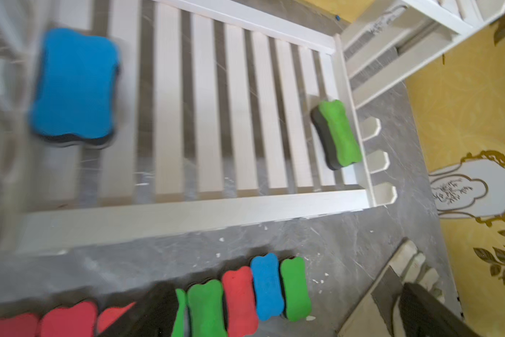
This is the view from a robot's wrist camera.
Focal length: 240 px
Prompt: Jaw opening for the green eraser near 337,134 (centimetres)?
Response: 3.6

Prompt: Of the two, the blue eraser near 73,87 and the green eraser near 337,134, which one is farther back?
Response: green eraser

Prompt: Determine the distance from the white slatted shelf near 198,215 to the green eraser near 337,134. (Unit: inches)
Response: 6.1

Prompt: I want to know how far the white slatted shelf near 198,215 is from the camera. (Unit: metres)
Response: 0.175

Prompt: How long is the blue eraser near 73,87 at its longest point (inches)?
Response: 2.8

